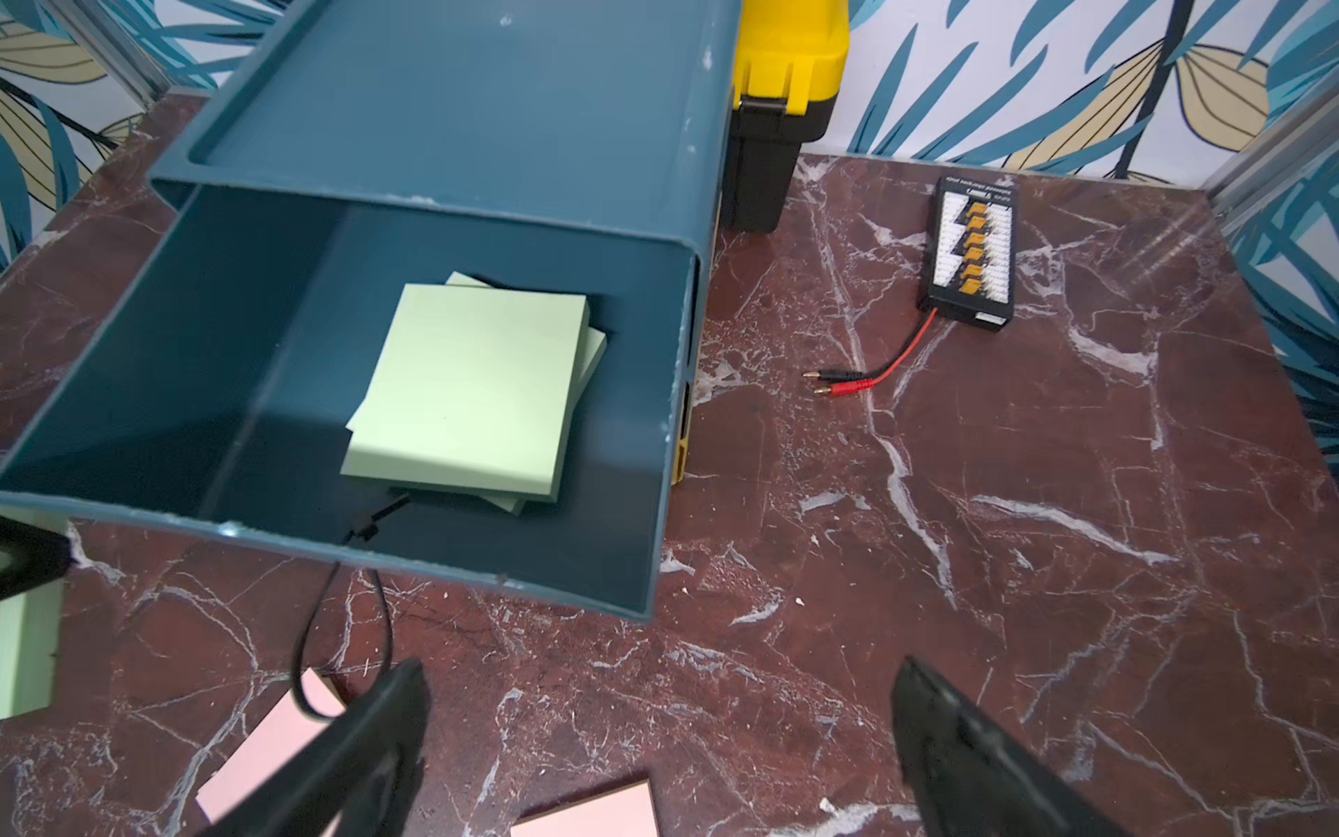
Input: Tell me if the green sticky note at (x=462, y=413) would slide into a 20 centimetres opening without touching the sides.
Output: yes
Input: What's the camera depth reading for the green sticky note at (x=462, y=413)? Round it. Write numbers in words.
Output: seventeen centimetres
